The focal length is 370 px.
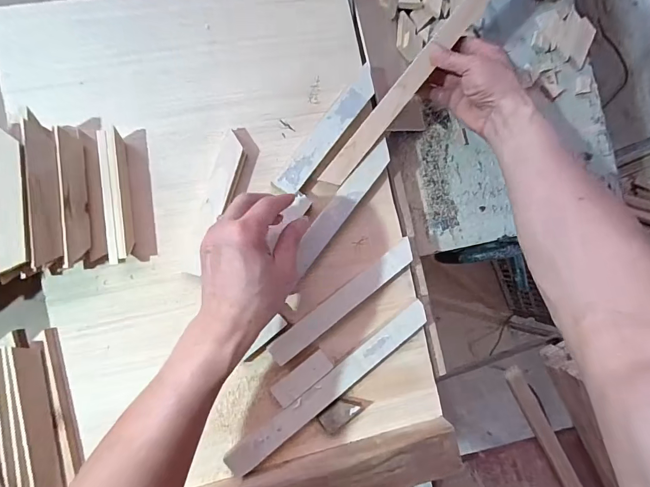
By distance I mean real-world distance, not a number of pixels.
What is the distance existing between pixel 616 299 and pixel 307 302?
0.983 ft

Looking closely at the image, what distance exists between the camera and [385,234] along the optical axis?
47.5 cm

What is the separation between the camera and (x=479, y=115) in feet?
1.472

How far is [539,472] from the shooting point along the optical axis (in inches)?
25.17

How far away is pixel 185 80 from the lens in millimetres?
467

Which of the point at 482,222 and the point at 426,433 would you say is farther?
the point at 482,222

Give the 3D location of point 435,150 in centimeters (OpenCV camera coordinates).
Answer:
(16.3, -13.7, 54.7)

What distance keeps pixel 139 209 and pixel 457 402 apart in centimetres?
138.7

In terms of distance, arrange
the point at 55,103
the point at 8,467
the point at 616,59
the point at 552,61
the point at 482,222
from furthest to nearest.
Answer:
the point at 616,59 → the point at 552,61 → the point at 482,222 → the point at 55,103 → the point at 8,467

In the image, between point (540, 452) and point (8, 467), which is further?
point (540, 452)

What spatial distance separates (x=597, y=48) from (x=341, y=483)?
242.1 centimetres

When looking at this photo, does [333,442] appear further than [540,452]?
No

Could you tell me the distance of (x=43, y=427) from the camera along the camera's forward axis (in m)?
0.397

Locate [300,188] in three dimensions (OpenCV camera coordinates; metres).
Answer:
(-0.030, -0.068, 0.454)

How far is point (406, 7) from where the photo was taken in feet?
1.863

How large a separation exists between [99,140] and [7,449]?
13.29 inches

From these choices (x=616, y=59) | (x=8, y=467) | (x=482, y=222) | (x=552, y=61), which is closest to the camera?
(x=8, y=467)

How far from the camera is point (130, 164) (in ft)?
1.458

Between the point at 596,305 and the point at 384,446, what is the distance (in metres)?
0.278

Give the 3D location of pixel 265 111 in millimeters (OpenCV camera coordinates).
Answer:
(-76, -169, 476)

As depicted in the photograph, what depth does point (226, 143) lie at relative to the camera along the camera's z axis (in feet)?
1.478

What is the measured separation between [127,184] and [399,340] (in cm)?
37.4

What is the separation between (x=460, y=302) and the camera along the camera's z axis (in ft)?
4.789
